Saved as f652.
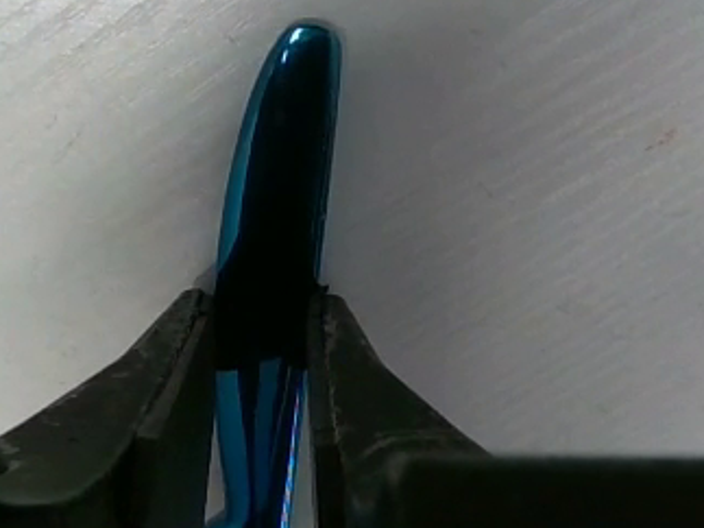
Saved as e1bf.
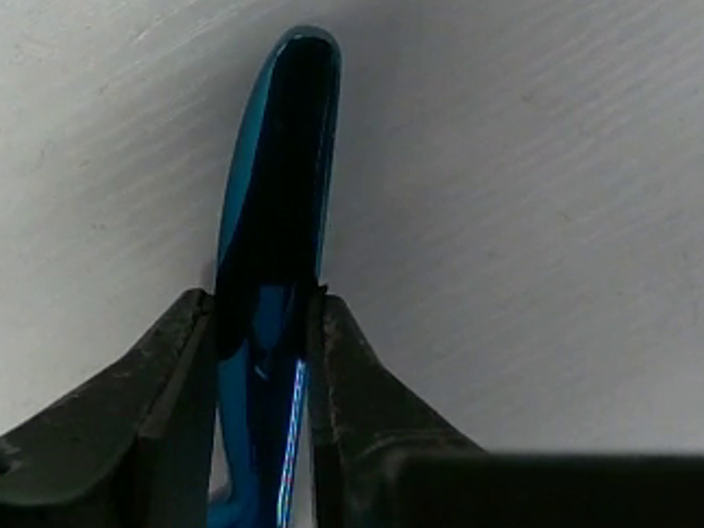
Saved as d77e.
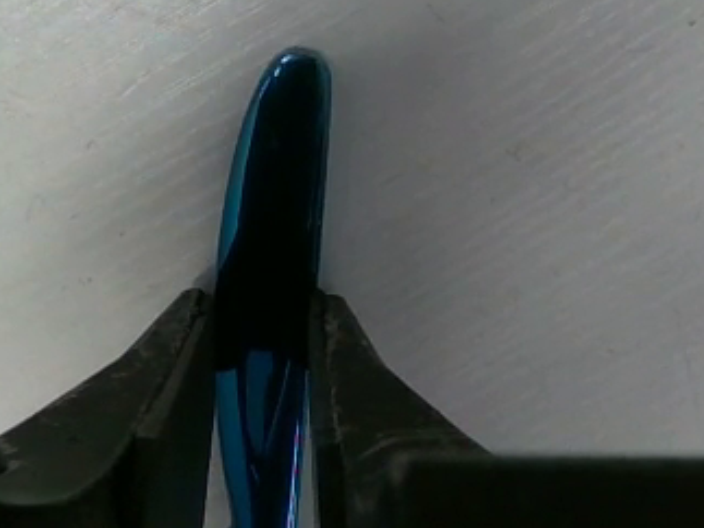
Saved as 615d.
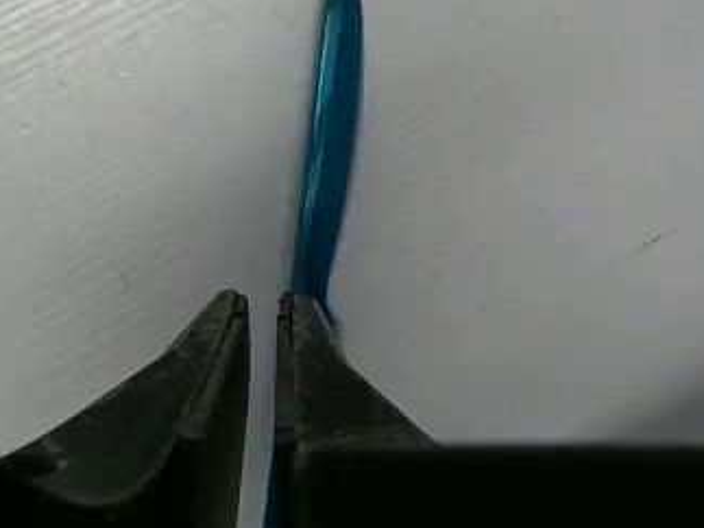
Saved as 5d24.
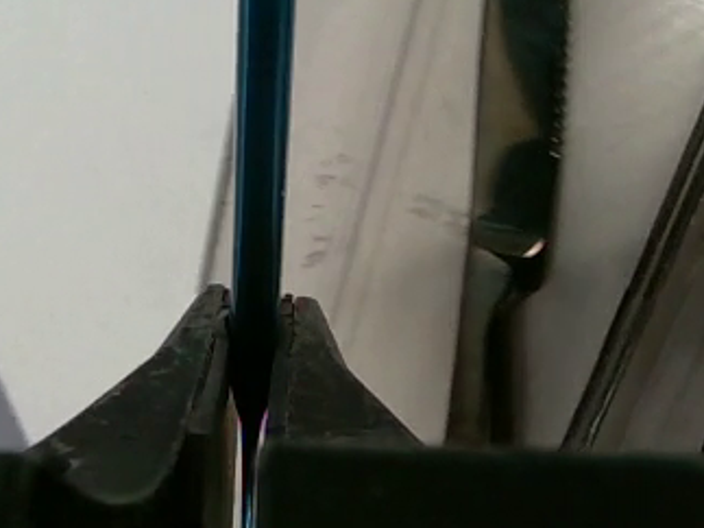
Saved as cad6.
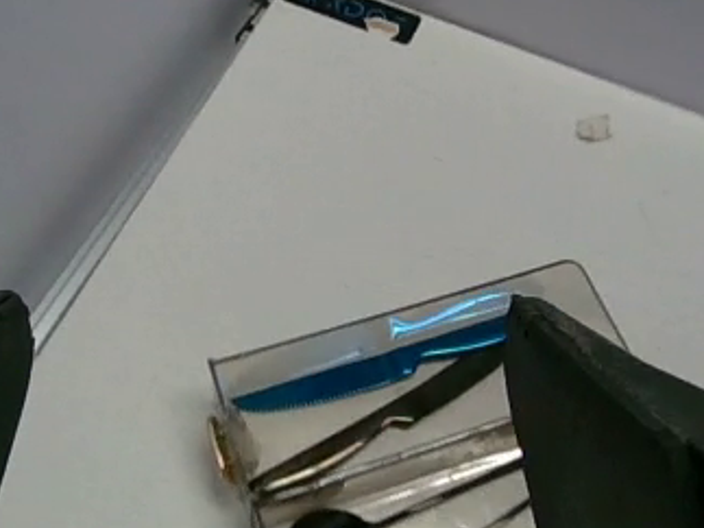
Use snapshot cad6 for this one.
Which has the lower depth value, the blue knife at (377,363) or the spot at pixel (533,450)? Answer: The spot at pixel (533,450)
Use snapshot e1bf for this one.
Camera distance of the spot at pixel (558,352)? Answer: 6.5 inches
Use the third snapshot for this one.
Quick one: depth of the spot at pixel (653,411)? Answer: 6.4 inches
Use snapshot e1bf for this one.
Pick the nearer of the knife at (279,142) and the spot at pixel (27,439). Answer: The spot at pixel (27,439)
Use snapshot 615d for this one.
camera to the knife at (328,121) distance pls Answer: 10.0 inches
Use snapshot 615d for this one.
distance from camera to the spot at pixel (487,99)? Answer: 10.5 inches
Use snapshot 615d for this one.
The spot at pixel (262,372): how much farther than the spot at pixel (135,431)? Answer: 7.3 inches
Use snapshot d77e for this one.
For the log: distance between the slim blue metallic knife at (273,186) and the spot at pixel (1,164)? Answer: 1.8 inches
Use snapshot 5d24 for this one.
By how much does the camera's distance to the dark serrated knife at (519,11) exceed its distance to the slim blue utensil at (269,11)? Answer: 3.6 inches
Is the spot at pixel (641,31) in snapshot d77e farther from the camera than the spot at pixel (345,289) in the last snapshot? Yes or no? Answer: No
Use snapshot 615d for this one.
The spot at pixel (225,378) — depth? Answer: 4.3 inches
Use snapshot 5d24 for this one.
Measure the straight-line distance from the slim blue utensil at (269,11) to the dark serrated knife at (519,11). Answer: 4.2 inches
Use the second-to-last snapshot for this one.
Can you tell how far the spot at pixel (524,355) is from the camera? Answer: 8.1 inches
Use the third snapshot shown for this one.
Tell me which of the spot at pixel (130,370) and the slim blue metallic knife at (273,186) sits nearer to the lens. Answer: The spot at pixel (130,370)
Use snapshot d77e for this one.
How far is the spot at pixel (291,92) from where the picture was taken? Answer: 5.2 inches
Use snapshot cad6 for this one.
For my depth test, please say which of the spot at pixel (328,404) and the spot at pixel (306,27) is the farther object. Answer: The spot at pixel (306,27)
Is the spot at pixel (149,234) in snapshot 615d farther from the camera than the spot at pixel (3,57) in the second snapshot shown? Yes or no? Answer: Yes
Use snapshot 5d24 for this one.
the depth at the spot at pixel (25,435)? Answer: 13.2 inches
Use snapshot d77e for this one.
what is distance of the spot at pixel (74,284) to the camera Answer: 5.8 inches
